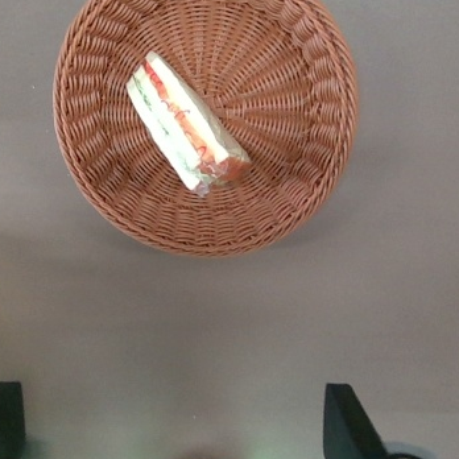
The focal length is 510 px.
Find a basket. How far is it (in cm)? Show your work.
Location: (100, 154)
Edge pixels: (53, 101), (356, 101)
Span in the image = 356 − 53 = 303 px
True span ≈ 28.9 cm
Distance = focal length × true span / span in the image = 510 × 28.9 / 303 = 48.6 cm
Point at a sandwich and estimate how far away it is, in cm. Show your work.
Location: (182, 124)
Edge pixels: (157, 144), (205, 105)
Span in the image = √((205 − 157)² + (144 − 105)²) = 62 px
True span ≈ 5.5 cm
Distance = focal length × true span / span in the image = 510 × 5.5 / 62 = 45.2 cm
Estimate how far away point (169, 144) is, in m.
0.452
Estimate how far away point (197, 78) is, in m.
0.516
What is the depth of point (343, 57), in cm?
46.2
